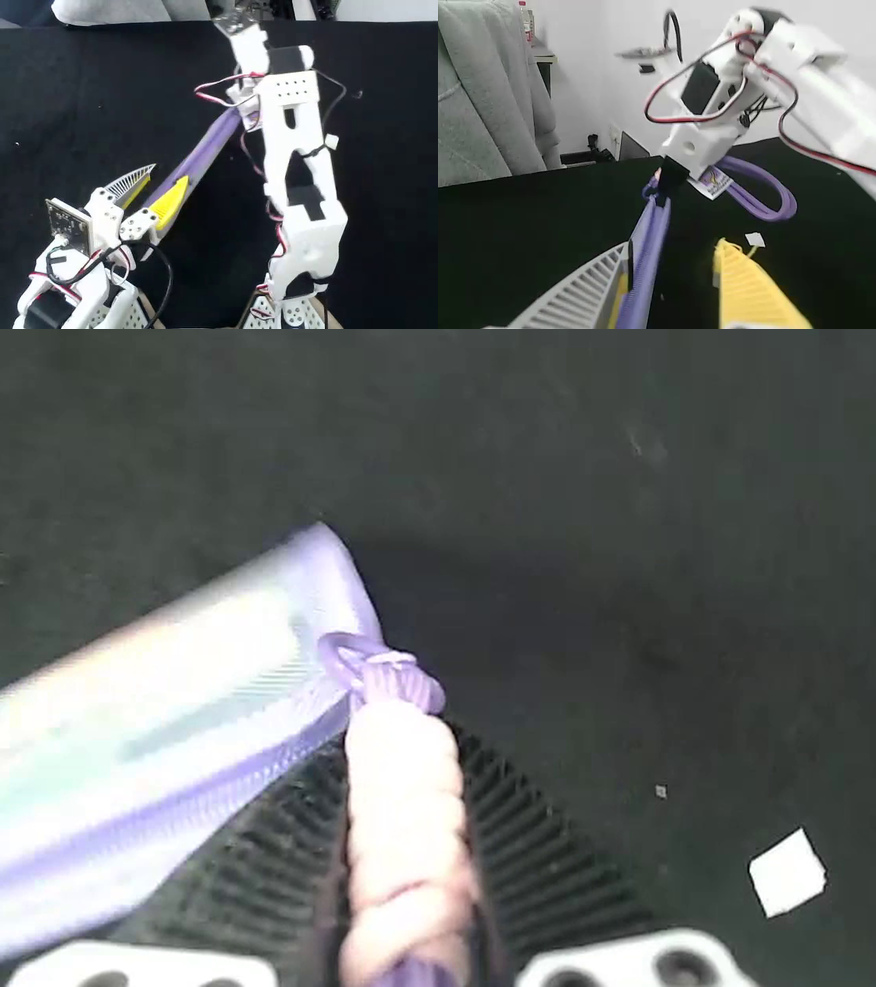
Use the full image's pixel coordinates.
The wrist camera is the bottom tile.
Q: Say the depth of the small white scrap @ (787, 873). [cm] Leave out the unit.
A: 25.9
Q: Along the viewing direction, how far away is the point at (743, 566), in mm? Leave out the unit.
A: 239
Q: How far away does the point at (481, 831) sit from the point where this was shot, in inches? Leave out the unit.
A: 4.2
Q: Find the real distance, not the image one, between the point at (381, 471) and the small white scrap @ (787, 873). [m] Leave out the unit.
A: 0.202
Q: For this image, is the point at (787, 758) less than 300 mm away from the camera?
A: Yes
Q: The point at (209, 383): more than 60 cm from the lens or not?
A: No
